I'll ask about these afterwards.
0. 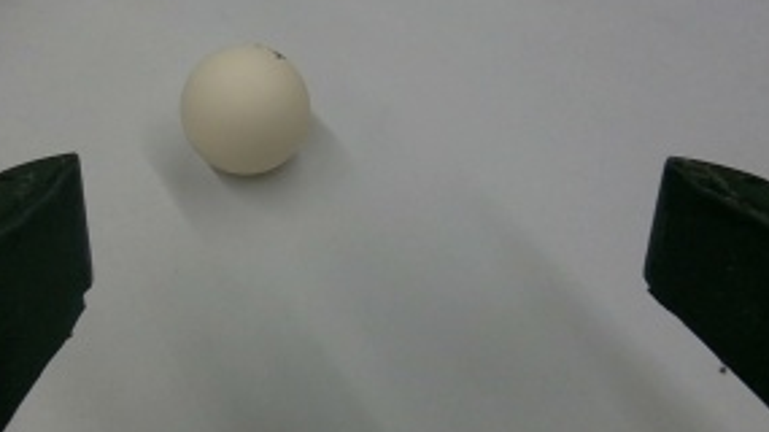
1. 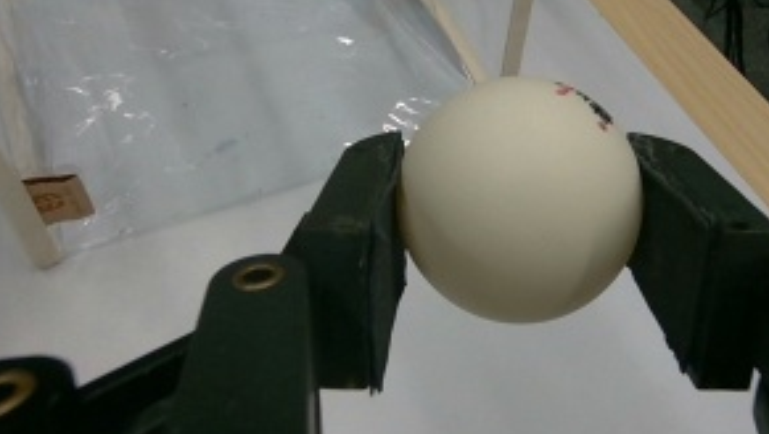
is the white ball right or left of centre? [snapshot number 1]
right

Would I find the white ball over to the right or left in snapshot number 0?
left

